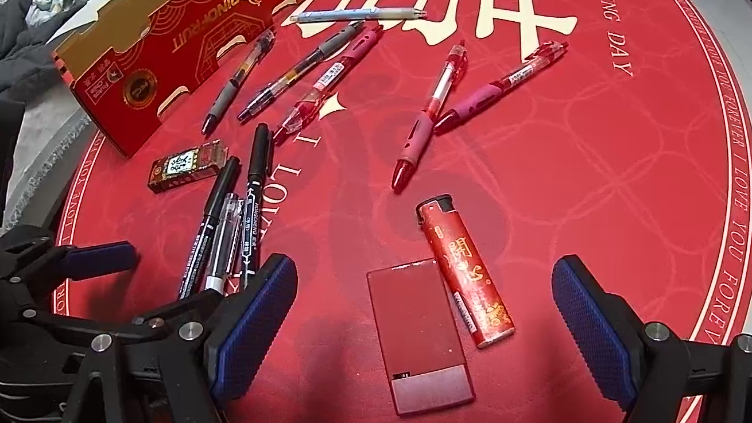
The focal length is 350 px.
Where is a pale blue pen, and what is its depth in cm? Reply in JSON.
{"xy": [345, 15], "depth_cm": 31.2}
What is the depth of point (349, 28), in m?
0.288
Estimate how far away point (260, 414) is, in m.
0.120
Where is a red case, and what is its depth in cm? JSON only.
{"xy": [418, 338], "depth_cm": 13.6}
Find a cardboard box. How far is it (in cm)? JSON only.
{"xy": [154, 43], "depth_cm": 21.8}
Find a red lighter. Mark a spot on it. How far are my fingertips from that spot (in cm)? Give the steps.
Where the fingertips would meet: pixel (426, 256), depth ≈ 12.9 cm
Red lighter: pixel (482, 310), depth ≈ 14.3 cm
Ahead = object depth - fingertip depth = 14.3 - 12.9 = 1.4 cm
Right of the fingertips ≈ 2.5 cm
Down from the fingertips ≈ 2.9 cm
Straight-line distance = sqrt(ahead^2 + right^2 + down^2) = sqrt(1.4^2 + 2.5^2 + 2.9^2) = 4.1 cm
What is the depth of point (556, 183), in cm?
18.9
